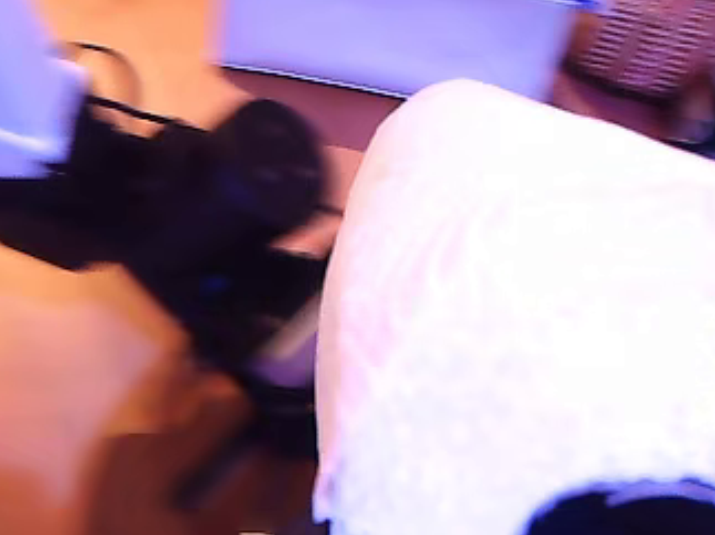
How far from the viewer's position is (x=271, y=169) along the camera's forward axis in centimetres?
42.2

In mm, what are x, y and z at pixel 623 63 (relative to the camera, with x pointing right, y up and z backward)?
(184, 142, -684)

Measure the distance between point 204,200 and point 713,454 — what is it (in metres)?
0.346

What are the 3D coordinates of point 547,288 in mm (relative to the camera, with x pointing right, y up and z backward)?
(18, -2, -92)

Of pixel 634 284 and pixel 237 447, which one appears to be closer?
pixel 634 284

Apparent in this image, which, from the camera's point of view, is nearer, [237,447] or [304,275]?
[304,275]

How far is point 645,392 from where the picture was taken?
0.089 metres

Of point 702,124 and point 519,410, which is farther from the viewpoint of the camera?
point 702,124

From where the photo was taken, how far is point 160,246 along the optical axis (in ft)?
1.451

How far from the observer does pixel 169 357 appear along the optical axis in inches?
22.98

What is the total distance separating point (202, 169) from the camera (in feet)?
1.379

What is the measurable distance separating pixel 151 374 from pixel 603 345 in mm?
509

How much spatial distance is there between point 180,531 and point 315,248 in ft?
0.631

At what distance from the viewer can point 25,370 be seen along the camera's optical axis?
22.39 inches

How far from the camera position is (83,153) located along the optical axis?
428 mm

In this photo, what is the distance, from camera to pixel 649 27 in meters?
0.653

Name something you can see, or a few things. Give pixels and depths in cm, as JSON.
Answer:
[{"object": "roll", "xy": [678, 330], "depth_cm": 9.0}]
